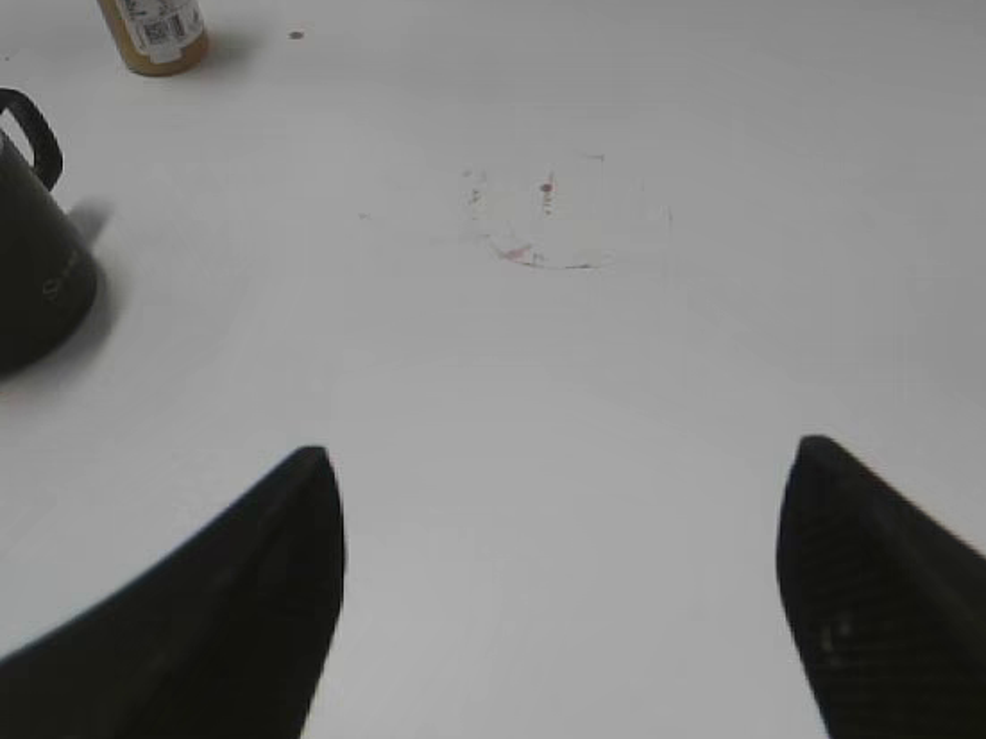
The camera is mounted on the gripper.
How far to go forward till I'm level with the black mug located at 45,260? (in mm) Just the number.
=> 256
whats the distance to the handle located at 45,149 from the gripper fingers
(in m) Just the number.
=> 0.415
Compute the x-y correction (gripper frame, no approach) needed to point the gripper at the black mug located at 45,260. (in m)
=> left 0.214; down 0.053
